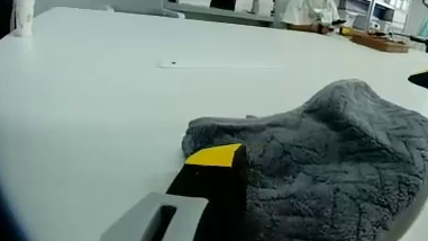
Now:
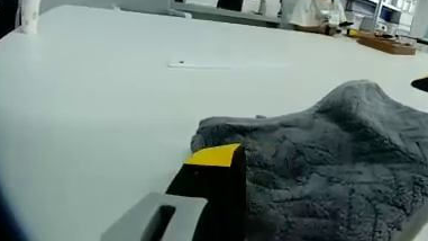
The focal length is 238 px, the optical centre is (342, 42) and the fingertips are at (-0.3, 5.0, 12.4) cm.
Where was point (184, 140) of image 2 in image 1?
[176, 140]
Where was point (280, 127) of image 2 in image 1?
[267, 127]
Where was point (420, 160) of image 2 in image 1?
[407, 159]
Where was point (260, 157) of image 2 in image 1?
[248, 156]
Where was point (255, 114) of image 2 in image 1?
[245, 114]
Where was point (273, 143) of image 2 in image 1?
[261, 143]
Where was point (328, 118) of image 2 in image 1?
[316, 118]
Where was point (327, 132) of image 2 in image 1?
[314, 131]
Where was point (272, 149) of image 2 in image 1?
[259, 148]
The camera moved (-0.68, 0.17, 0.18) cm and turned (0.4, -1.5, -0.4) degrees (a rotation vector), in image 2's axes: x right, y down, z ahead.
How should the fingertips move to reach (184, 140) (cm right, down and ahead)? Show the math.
Match in image 1: (176, 140)
Lens distortion: too large to triangulate
Estimated depth ≈ 18.3 cm
Right of the camera ≈ -15.5 cm
Down from the camera ≈ 9.6 cm
From the fingertips = (right, down, depth) − fingertips = (-15.5, 9.6, 18.3) − (-0.3, 5.0, 12.4) = (-15.2, 4.6, 5.9) cm
Between the fingers? no
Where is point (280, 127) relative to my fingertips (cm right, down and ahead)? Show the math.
Match in image 1: (267, 127)
Lens distortion: too large to triangulate
Estimated depth ≈ 18.9 cm
Right of the camera ≈ -5.3 cm
Down from the camera ≈ 7.2 cm
From the fingertips = (right, down, depth) − fingertips = (-5.3, 7.2, 18.9) − (-0.3, 5.0, 12.4) = (-5.0, 2.2, 6.5) cm
Between the fingers? no
